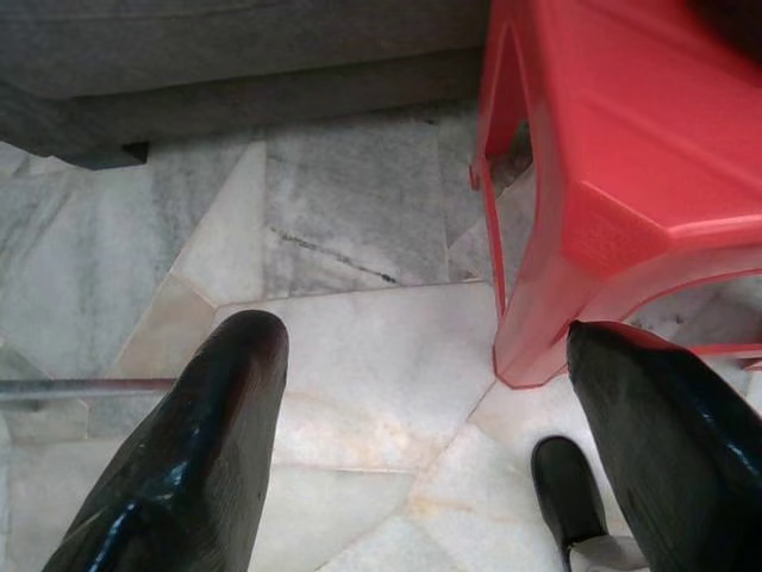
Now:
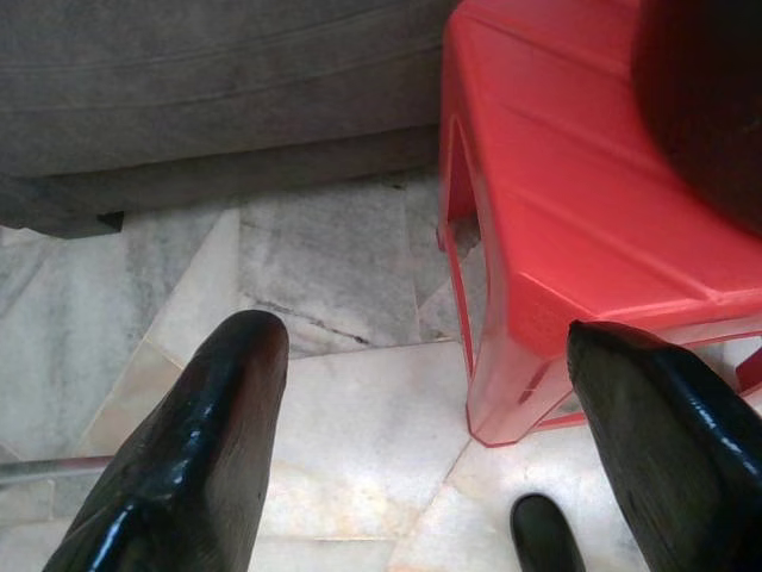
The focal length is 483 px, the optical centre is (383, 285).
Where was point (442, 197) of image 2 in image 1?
[479, 128]
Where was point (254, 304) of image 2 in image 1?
[279, 239]
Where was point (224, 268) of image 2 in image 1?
[250, 202]
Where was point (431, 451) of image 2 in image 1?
[455, 390]
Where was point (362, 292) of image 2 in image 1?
[390, 230]
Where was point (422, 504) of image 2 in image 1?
[443, 441]
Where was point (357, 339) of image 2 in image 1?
[384, 277]
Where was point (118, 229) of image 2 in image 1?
[143, 160]
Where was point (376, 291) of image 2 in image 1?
[405, 229]
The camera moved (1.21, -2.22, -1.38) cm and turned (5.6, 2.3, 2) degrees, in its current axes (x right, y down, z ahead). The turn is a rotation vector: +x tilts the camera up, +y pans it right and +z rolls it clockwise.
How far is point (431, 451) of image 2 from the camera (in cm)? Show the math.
In image 1: (455, 390)
Lens distortion: small
Corrected for the turn = (455, 390) rotated by (-5.6, -2.3, -2) degrees = (441, 438)
Disparity in y = 438 - 451 = -13 px
Pixels from centre = 438 - 285 = 153 px
Depth = (focal length * move down - pixels from centre * move ahead) / disparity = (483 * (-2.22) - 153 * (-1.38)) / (-13) = (-1072.26 - (-211.14)) / (-13) = -861.12 / (-13) = 66.2 cm
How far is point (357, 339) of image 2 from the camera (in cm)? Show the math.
In image 1: (384, 277)
Lens distortion: small
Corrected for the turn = (384, 277) rotated by (-5.6, -2.3, -2) degrees = (365, 325)
Disparity in y = 325 - 339 = -14 px
Pixels from centre = 325 - 285 = 40 px
Depth = (focal length * move down - pixels from centre * move ahead) / disparity = (483 * (-2.22) - 40 * (-1.38)) / (-14) = (-1072.26 - (-55.2)) / (-14) = -1017.06 / (-14) = 72.6 cm
